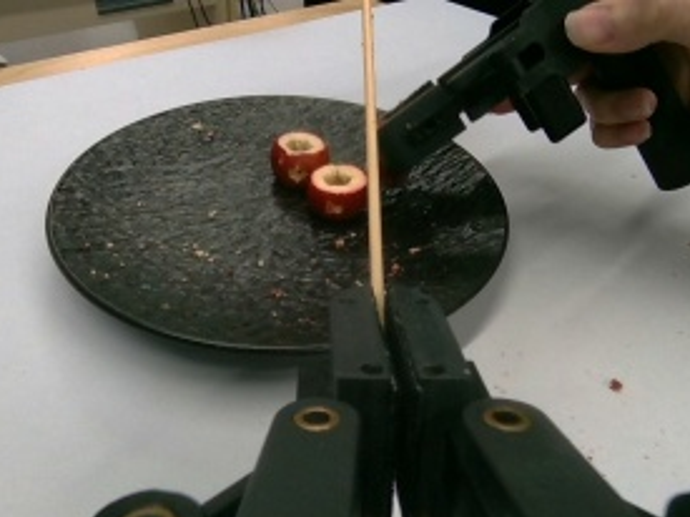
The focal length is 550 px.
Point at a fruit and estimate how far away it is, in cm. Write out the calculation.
Location: (299, 149)
Edges: (276, 175), (319, 136)
Size in pixels = sqrt((319 - 276)^2 + (175 - 136)^2) = 58 px
Actual size: about 3.1 cm
Depth = focal length * actual size / size in pixels = 550 * 3.1 / 58 = 29.4 cm
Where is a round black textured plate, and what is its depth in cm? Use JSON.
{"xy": [191, 244], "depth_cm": 24.0}
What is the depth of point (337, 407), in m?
0.074
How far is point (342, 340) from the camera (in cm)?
8.9
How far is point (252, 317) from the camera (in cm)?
20.3
